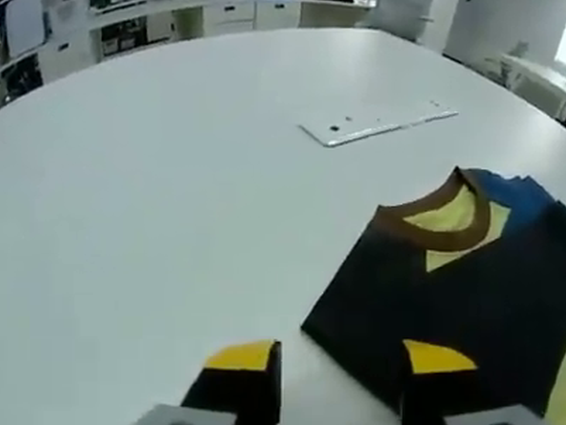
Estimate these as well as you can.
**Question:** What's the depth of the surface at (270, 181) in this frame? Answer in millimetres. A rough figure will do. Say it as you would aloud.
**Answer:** two hundred sixty-one millimetres

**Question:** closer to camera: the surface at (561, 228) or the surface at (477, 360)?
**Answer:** the surface at (477, 360)

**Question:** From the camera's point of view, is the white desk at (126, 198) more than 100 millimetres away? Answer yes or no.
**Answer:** yes

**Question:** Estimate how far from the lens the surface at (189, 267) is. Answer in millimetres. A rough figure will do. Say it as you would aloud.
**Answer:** one hundred ninety-four millimetres

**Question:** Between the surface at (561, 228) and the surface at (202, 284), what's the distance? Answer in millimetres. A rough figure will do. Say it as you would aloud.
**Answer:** three hundred fifty-four millimetres

